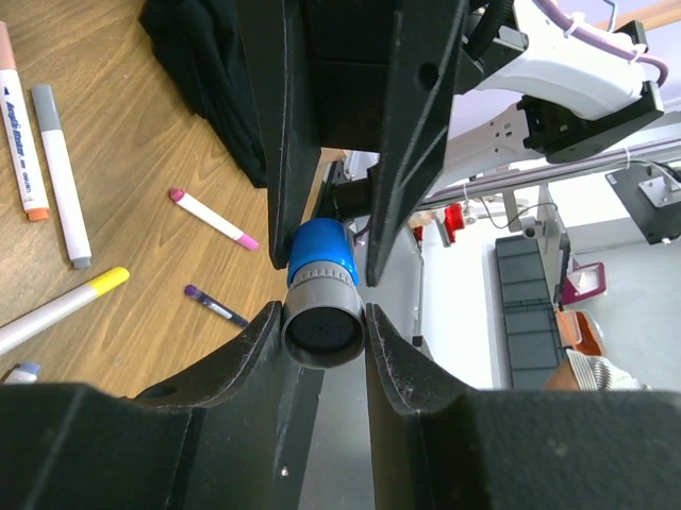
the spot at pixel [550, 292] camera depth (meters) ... 0.959
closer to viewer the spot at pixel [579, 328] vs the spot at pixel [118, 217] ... spot at pixel [118, 217]
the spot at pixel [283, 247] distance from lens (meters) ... 0.175
